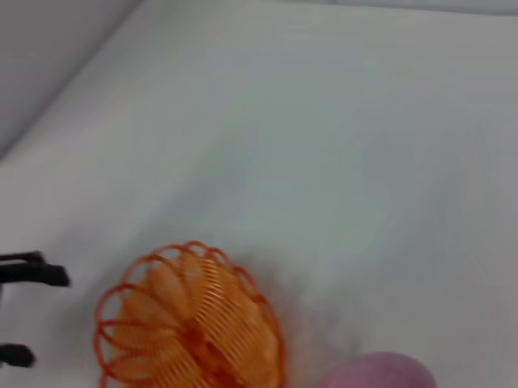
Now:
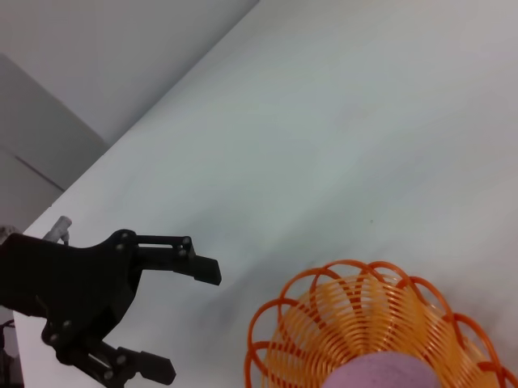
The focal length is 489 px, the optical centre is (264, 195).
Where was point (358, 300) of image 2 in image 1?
[183, 275]
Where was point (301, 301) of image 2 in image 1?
[141, 284]
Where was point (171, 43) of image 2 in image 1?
[29, 86]
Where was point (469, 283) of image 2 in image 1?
[262, 248]
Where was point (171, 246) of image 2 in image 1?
[24, 261]
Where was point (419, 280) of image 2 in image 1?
[216, 250]
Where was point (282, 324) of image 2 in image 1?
[127, 304]
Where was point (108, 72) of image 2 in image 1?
out of view
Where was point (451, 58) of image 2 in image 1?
[253, 83]
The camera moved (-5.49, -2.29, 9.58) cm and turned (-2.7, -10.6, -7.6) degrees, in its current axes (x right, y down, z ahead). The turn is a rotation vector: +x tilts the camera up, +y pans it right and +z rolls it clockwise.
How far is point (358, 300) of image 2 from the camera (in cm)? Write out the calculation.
Same point in image 1: (183, 275)
Lens distortion: small
Without the rotation = (183, 275) rotated by (2.7, 10.6, 7.6) degrees = (266, 245)
Disparity in x = 266 - 358 = -92 px
Pixels from centre = 266 - 264 = 2 px
Depth = (focal length * move right - pixels from centre * move ahead) / disparity = (489 * (-5.49) - 2 * 9.58) / (-92) = (-2684.61 - 19.16) / (-92) = -2703.77 / (-92) = 29.4 cm
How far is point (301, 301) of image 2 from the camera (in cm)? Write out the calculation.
Same point in image 1: (141, 284)
Lens distortion: small
Without the rotation = (141, 284) rotated by (2.7, 10.6, 7.6) degrees = (225, 248)
Disparity in x = 225 - 301 = -76 px
Pixels from centre = 225 - 264 = -39 px
Depth = (focal length * move right - pixels from centre * move ahead) / disparity = (489 * (-5.49) - (-39) * 9.58) / (-76) = (-2684.61 - (-373.62)) / (-76) = -2310.99 / (-76) = 30.4 cm
